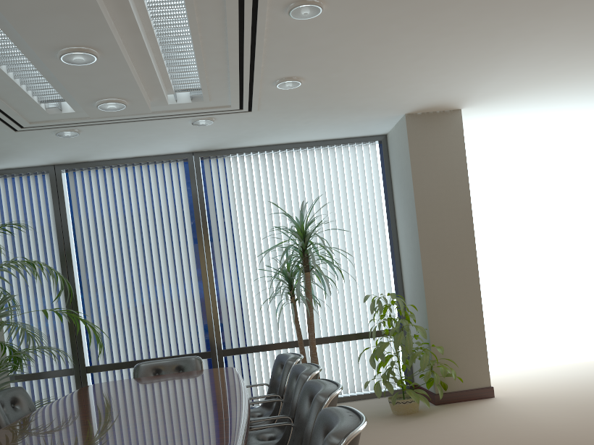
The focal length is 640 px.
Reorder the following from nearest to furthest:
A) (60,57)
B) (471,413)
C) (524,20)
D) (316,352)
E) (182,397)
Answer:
(60,57)
(182,397)
(524,20)
(471,413)
(316,352)

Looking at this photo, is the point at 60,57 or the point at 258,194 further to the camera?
the point at 258,194

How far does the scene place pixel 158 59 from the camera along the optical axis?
4560mm

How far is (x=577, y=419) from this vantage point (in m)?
5.22

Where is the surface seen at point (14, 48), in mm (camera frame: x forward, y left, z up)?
(4142, 1741, 1062)

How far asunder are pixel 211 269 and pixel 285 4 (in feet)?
12.7

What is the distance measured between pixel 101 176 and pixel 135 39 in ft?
12.1

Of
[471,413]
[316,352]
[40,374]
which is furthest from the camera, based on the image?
[40,374]

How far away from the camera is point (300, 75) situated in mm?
5216

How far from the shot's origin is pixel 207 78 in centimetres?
504

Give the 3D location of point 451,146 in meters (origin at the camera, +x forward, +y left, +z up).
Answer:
(6.77, -1.61, 0.78)

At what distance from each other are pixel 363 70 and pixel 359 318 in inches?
125

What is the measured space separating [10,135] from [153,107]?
1.42m

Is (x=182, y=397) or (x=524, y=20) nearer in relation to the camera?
(x=182, y=397)

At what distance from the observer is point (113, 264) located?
7.26 meters

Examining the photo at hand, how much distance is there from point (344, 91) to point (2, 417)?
149 inches

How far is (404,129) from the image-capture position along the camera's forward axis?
683 centimetres

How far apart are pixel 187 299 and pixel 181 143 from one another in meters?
1.76

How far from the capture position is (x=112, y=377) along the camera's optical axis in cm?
711

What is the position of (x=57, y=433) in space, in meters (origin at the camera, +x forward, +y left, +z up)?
(3.34, 1.28, -1.13)

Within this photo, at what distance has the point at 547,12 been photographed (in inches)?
177

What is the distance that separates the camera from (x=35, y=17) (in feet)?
11.0
